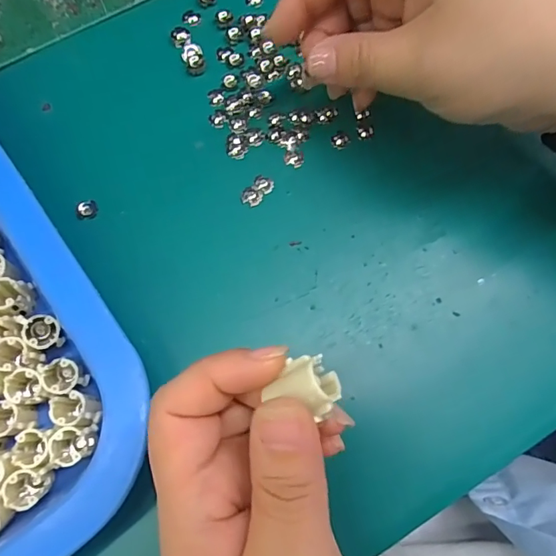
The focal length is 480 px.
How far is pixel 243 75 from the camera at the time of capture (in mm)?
261

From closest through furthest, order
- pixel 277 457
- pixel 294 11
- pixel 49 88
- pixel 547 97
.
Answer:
pixel 277 457 < pixel 547 97 < pixel 294 11 < pixel 49 88

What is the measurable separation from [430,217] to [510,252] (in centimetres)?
4.1

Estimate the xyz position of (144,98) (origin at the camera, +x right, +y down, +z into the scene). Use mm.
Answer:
(-73, -98, 260)

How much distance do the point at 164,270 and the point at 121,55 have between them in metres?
0.132

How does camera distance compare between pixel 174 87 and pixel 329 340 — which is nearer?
pixel 329 340

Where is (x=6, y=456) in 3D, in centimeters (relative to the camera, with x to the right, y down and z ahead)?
(-10.5, 6.9, 18.5)

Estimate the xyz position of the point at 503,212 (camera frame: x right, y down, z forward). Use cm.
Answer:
(11.0, -3.2, 23.2)

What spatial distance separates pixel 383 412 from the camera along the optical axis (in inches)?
8.34

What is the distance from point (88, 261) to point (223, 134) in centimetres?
9.5

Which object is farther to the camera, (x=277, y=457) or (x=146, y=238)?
(x=146, y=238)

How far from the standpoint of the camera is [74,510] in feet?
0.547

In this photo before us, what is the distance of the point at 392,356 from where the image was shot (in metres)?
0.217

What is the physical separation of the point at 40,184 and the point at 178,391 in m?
0.153

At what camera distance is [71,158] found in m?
0.248

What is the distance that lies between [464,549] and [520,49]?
22.9 centimetres

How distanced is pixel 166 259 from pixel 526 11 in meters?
0.174

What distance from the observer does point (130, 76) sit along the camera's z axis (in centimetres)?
26.3

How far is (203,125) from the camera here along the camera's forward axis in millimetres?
255

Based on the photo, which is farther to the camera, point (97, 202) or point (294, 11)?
point (97, 202)

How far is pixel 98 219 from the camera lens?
0.239 meters

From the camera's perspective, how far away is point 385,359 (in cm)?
21.7

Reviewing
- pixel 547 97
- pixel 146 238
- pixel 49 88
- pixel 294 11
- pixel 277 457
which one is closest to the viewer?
pixel 277 457
